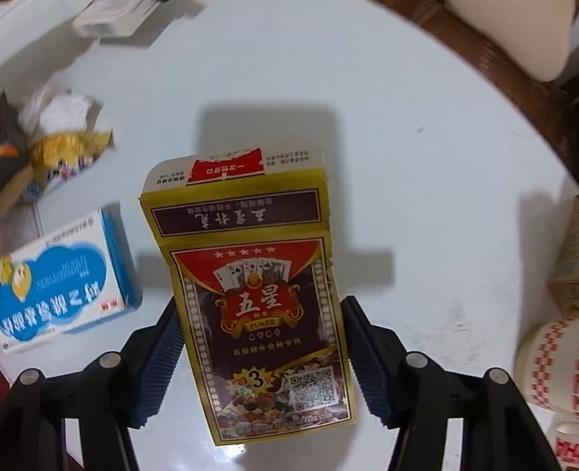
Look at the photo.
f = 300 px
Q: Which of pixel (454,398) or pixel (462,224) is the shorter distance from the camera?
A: Pixel (454,398)
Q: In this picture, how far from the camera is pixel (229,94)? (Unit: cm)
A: 19.0 cm
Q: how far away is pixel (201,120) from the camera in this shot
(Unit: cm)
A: 18.4 cm
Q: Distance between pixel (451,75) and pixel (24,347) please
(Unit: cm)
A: 42.1 cm
